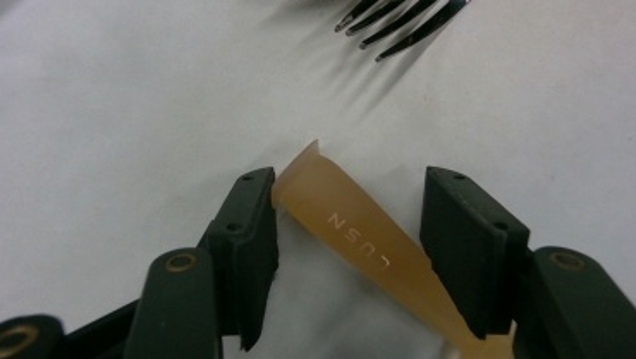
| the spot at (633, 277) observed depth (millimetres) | 108 |
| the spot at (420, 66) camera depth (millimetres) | 113 |
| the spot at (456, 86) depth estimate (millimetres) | 112 |
